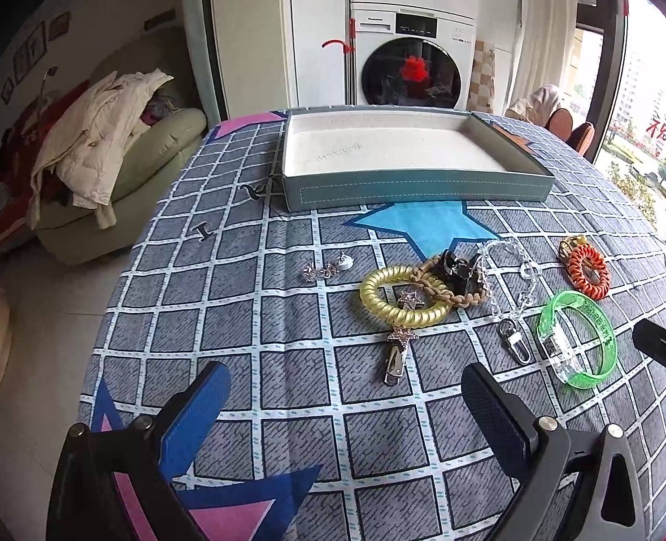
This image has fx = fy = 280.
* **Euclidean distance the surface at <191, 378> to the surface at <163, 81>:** 119.8 cm.
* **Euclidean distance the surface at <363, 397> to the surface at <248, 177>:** 26.1 cm.
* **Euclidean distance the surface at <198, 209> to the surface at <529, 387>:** 32.1 cm.
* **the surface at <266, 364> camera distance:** 14.6 cm.
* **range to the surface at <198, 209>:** 26.2 cm.
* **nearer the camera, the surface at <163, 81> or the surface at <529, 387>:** The surface at <529, 387>.
